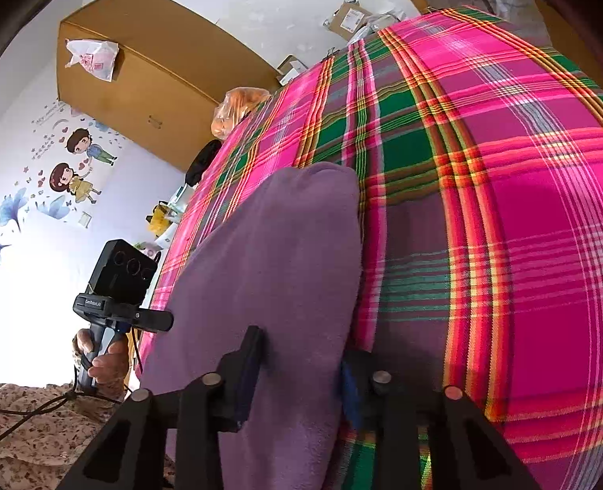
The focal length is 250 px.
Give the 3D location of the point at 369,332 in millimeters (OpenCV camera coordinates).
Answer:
(34, 43, 111)

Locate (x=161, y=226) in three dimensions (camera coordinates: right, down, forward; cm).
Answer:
(-84.6, -12.6, 130.5)

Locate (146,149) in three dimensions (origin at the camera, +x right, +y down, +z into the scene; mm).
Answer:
(-1112, -727, 1420)

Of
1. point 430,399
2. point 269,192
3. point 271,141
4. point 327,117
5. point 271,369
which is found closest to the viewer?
point 430,399

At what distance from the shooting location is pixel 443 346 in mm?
83

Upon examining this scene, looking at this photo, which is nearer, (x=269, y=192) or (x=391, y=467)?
(x=391, y=467)

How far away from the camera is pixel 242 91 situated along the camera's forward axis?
778 mm

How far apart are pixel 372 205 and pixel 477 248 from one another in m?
0.07

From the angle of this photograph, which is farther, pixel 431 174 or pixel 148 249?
pixel 148 249

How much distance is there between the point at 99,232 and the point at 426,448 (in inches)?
71.21

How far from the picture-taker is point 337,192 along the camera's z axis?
140 mm

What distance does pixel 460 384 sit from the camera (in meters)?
0.07

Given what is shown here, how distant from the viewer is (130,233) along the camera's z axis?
1377 millimetres

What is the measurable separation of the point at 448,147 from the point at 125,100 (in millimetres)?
1592

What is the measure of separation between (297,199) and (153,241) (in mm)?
1686

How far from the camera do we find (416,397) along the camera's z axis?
0.211 ft

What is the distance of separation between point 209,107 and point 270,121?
830 mm

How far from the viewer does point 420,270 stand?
0.354ft

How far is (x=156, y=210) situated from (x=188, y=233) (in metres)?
1.07

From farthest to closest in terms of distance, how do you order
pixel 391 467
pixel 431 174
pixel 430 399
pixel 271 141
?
1. pixel 271 141
2. pixel 431 174
3. pixel 430 399
4. pixel 391 467

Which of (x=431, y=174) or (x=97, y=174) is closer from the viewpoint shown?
(x=431, y=174)

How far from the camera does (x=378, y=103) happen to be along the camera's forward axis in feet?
0.67

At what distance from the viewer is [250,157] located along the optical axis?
380 millimetres
